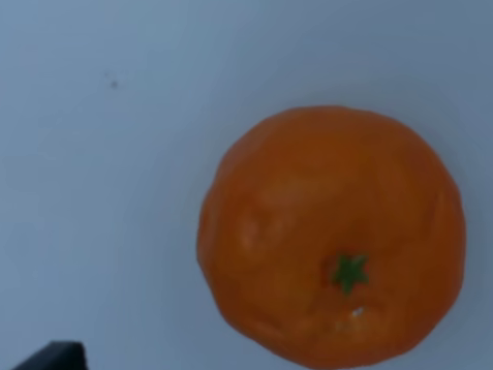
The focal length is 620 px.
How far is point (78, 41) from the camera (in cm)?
19.0
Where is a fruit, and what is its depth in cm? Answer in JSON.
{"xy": [331, 236], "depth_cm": 16.0}
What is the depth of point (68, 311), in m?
0.210
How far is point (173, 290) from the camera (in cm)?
21.3
